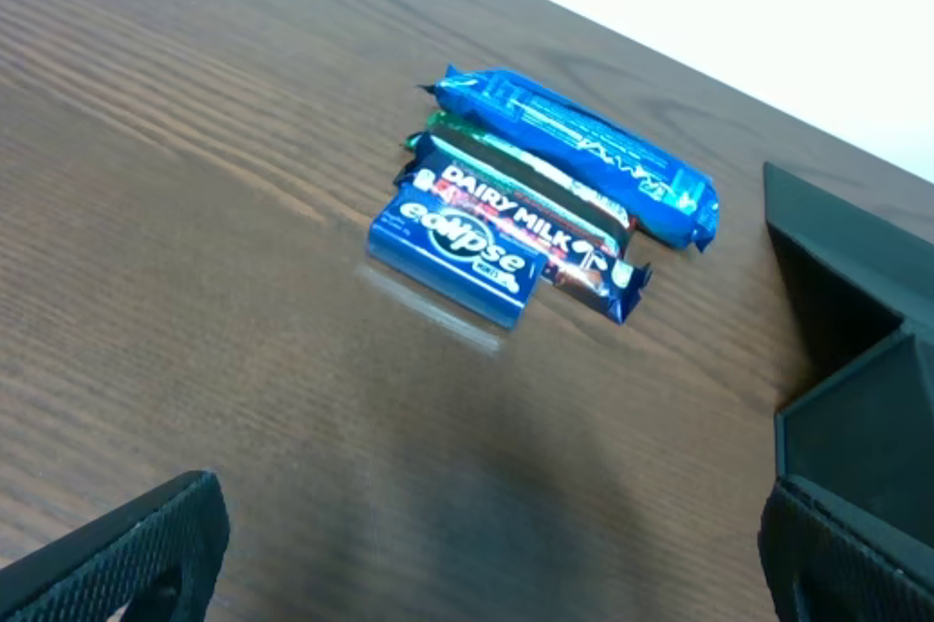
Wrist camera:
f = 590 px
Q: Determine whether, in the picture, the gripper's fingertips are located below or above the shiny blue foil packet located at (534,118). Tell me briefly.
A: The gripper's fingertips appear below the shiny blue foil packet located at (534,118) in the picture.
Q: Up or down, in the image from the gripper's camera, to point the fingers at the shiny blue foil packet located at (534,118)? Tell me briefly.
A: The answer is up.
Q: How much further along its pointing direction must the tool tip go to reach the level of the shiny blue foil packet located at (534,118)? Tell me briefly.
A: Roughly 26.5 cm.
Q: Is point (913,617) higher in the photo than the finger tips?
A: No.
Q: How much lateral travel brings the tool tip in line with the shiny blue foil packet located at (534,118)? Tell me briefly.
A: Looks like 2.5 cm right.
